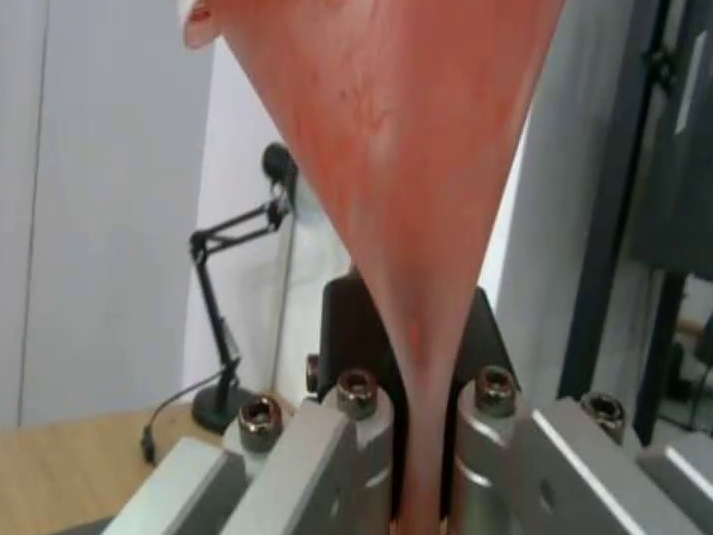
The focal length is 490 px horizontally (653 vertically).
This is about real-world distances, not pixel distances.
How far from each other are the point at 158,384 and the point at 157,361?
0.180 feet

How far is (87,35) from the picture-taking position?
111.5cm

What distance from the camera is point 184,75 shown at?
128.4cm

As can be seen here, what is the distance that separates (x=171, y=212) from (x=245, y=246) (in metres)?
0.277

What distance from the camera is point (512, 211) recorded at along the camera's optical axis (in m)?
0.714

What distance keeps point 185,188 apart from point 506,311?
3.130ft

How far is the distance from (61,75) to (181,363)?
0.667 m

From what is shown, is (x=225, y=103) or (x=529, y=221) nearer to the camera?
(x=529, y=221)

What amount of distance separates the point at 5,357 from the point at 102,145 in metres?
0.438

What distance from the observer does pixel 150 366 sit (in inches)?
54.51

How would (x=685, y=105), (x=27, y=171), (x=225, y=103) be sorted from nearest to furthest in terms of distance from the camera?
(x=685, y=105), (x=27, y=171), (x=225, y=103)

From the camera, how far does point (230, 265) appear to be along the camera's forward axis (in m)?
1.260

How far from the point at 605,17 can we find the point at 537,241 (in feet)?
0.925

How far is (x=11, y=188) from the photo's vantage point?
3.500 feet

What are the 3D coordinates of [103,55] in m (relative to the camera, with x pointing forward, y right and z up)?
(1.145, -0.605, 0.380)

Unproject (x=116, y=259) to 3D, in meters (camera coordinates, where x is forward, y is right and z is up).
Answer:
(1.256, -0.629, 0.016)

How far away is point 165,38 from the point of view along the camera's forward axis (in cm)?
123.2

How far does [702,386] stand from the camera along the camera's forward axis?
1.711 m

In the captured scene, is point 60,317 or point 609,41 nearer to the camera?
point 609,41

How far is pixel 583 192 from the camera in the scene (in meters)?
0.817

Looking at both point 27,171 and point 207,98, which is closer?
point 27,171

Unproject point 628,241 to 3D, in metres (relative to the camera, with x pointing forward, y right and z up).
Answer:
(0.763, 0.427, 0.031)

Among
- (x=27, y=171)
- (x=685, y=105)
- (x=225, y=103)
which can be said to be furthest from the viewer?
(x=225, y=103)
